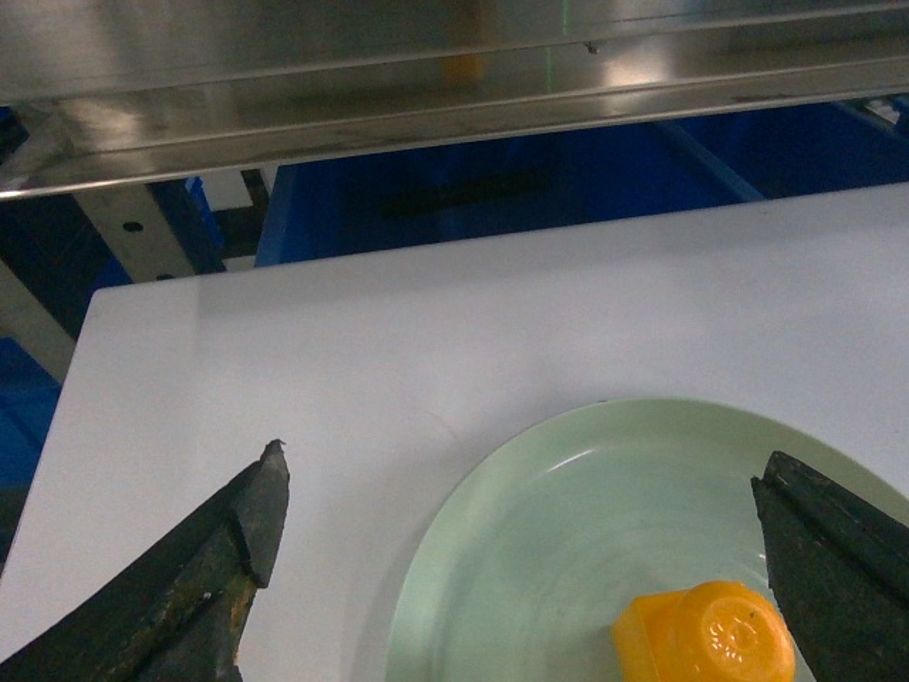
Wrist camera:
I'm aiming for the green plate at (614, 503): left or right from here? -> Right.
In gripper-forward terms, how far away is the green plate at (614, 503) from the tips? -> 2.8 in.
